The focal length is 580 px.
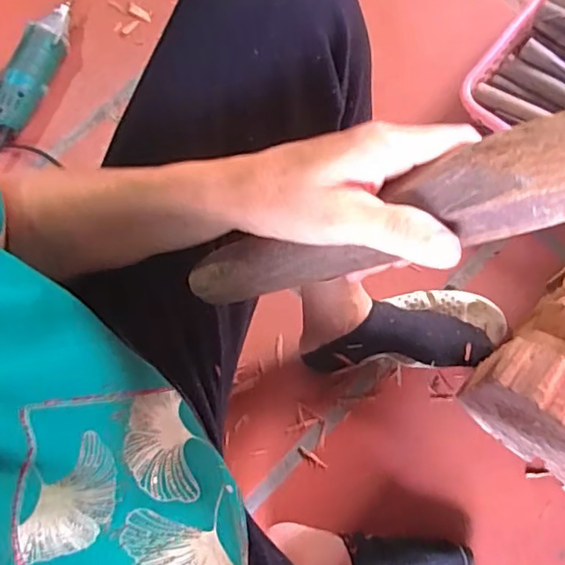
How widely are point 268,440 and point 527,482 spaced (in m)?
0.302

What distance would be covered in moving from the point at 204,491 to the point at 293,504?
358mm

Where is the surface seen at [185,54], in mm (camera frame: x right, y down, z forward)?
(-61, -147, 384)

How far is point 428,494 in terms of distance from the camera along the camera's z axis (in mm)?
653

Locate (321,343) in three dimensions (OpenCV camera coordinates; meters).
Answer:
(0.045, 0.068, 0.649)

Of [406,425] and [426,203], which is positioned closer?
[426,203]

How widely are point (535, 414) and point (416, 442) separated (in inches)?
10.68

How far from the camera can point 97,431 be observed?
1.012 ft

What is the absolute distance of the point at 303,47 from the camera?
0.351m

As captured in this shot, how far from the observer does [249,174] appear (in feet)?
0.945

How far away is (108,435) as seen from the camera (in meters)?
0.317

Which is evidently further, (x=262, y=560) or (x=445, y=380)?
(x=445, y=380)

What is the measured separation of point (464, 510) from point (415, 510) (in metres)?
0.056

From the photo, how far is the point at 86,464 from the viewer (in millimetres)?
299

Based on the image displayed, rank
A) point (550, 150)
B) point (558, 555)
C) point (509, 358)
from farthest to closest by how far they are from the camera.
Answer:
point (558, 555) → point (509, 358) → point (550, 150)

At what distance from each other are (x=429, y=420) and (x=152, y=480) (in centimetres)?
41.7

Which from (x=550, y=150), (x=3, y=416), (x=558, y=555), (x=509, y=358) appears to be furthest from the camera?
(x=558, y=555)

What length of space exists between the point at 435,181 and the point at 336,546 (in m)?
0.447

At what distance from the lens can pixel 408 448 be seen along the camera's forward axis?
2.196 feet

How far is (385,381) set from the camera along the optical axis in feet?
2.259

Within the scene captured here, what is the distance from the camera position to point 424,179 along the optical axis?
0.271 m

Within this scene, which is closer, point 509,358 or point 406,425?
point 509,358

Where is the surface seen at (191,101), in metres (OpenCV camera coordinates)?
(-0.060, -0.121, 0.398)
